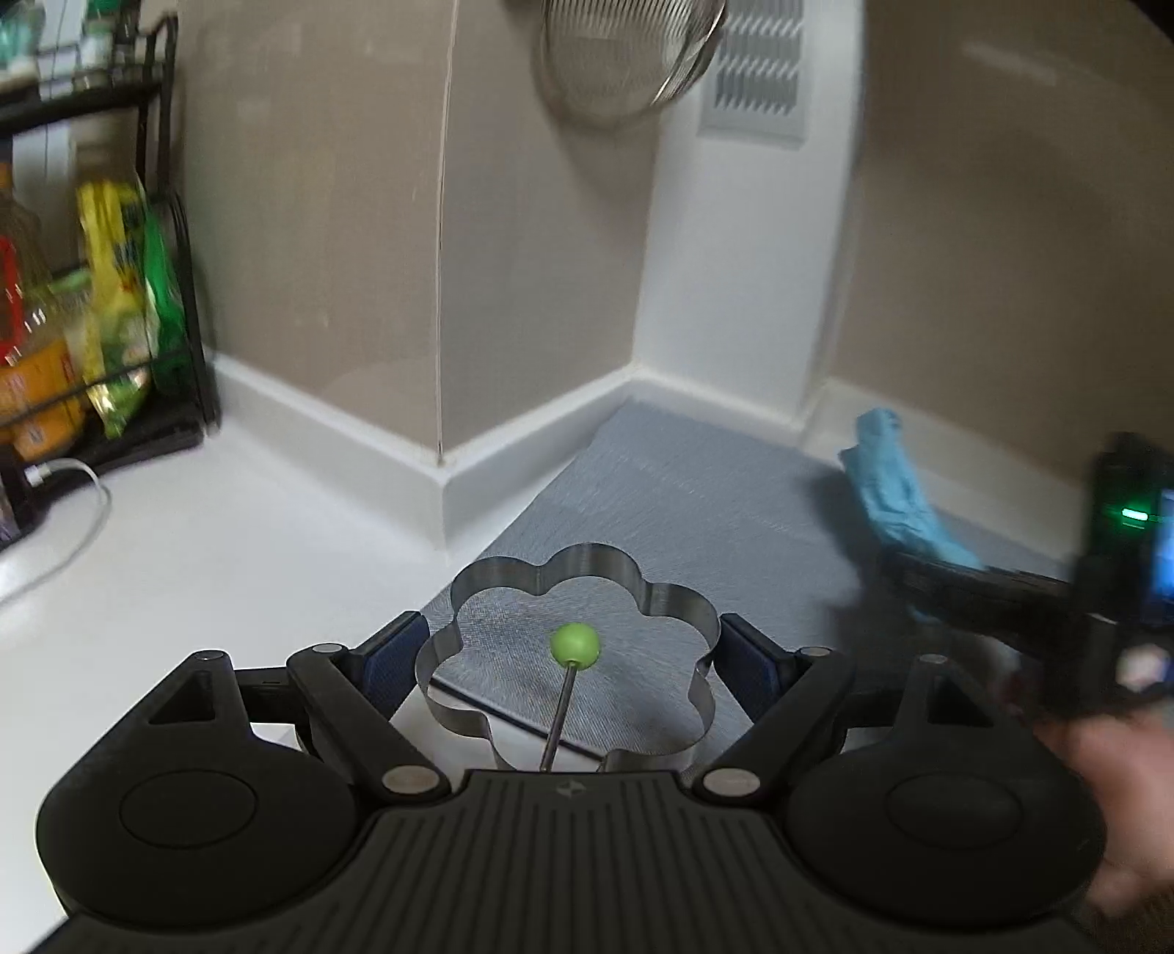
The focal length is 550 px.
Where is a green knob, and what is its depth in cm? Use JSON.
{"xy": [572, 643], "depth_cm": 13.9}
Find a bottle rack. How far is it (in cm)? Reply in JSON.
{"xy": [169, 422], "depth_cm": 38.4}
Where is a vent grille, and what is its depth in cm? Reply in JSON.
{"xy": [756, 91], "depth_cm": 30.8}
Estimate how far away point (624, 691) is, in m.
0.233
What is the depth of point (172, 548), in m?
0.292
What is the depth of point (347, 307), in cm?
29.5
